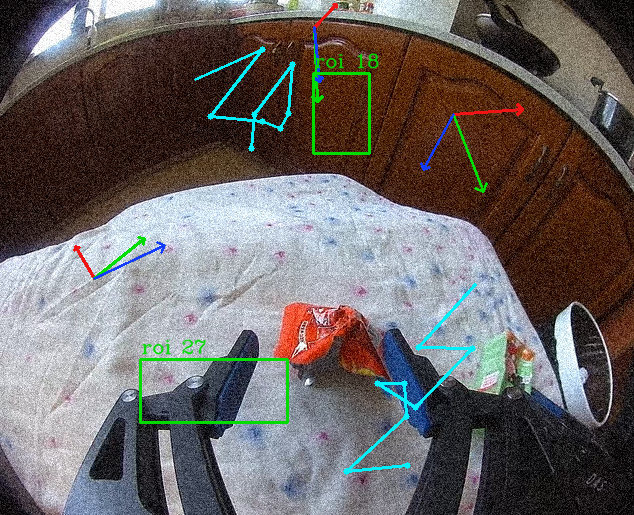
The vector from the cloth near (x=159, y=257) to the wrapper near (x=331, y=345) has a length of 0.159 m.
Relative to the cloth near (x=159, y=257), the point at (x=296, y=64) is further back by 0.467 m.
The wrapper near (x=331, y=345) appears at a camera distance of 0.111 m.
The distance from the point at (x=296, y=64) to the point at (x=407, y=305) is 0.882 m.
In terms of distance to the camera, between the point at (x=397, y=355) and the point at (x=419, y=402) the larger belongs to the point at (x=397, y=355).
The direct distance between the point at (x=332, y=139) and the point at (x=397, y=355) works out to 0.808 m.
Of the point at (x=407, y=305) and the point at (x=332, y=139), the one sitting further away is the point at (x=332, y=139).
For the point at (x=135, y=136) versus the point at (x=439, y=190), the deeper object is the point at (x=135, y=136).
